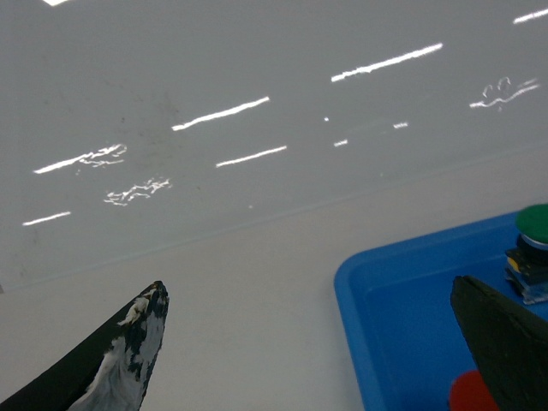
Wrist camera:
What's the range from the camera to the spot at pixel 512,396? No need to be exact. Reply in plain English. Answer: It's about 8 cm away.
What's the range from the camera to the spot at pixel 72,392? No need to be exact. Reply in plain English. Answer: It's about 6 cm away.
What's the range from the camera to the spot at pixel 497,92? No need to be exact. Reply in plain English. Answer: It's about 44 cm away.
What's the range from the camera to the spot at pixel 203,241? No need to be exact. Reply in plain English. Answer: It's about 49 cm away.
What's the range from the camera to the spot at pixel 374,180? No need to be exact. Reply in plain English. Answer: It's about 47 cm away.
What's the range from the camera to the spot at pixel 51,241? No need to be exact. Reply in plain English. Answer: It's about 53 cm away.
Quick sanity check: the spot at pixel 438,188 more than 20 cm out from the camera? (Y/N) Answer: Y
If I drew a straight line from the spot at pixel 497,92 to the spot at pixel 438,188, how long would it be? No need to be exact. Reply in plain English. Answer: Around 15 cm, point to point.
